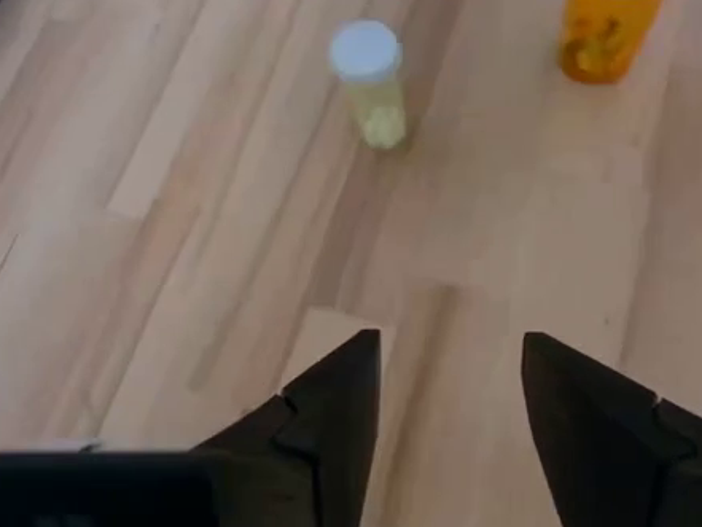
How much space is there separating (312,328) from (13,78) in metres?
0.236

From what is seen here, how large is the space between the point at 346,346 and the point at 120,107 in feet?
0.832

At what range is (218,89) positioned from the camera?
28.6 cm

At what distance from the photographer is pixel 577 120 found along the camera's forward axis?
0.784 feet

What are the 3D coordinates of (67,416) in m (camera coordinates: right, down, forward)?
(-0.125, 0.068, 0.242)

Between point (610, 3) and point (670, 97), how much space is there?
6.6cm

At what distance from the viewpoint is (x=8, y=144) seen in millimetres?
302

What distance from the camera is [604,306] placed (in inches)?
8.23

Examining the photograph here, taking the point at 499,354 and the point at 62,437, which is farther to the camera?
the point at 62,437

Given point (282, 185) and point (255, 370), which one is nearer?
point (255, 370)

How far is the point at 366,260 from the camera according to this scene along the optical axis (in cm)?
23.8

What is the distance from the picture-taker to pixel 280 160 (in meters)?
0.264

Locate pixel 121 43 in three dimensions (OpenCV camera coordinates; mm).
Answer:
(-129, -125, 311)

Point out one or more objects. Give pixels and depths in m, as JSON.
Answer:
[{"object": "pale bottle", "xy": [365, 75], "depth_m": 0.202}]

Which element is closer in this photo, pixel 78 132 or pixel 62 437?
pixel 62 437

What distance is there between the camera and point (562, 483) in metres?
0.081

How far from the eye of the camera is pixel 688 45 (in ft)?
0.787

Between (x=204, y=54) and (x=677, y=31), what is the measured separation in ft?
0.822
